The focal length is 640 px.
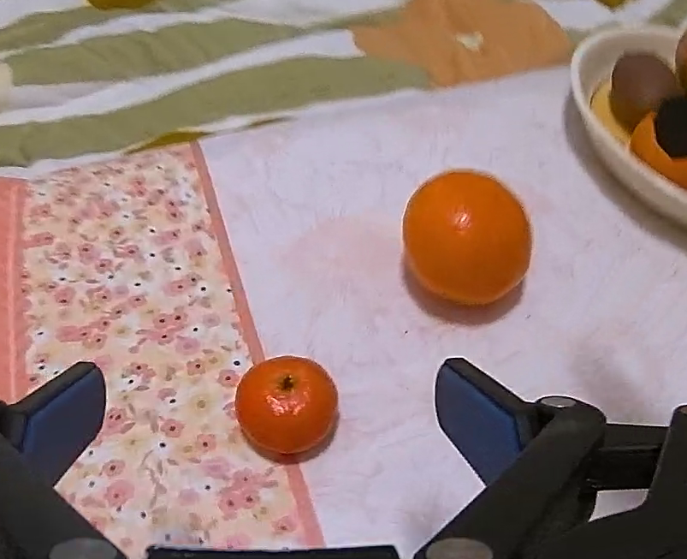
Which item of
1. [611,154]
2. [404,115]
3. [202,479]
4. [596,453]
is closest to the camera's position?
[596,453]

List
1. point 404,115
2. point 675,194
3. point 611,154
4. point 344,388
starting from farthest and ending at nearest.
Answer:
point 404,115 > point 611,154 > point 675,194 > point 344,388

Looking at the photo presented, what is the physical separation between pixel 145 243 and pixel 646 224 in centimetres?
27.5

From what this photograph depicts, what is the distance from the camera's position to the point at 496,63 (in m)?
0.733

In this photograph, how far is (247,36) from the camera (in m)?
0.748

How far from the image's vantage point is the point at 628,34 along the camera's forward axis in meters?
0.400

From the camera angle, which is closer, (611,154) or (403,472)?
(403,472)

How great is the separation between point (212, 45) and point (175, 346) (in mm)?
560

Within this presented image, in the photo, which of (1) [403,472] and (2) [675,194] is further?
(2) [675,194]

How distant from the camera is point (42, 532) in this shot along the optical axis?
0.065 metres

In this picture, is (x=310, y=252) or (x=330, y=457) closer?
(x=330, y=457)

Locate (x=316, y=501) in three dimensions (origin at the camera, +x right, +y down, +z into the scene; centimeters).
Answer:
(-0.9, 8.7, 24.0)

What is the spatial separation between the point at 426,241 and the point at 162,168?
168 millimetres

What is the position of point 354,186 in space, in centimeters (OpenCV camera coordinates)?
(0.6, -5.1, 34.7)

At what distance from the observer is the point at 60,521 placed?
67 millimetres

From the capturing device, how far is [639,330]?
0.954ft

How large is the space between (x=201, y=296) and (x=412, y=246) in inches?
4.02

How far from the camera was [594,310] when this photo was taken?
0.979ft

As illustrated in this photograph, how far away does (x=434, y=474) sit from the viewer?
0.248 meters

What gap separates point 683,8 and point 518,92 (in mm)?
590

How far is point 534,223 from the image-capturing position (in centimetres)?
33.2

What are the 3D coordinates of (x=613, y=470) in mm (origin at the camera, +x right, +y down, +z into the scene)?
(44, 31, 94)

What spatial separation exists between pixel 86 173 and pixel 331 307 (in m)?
0.173
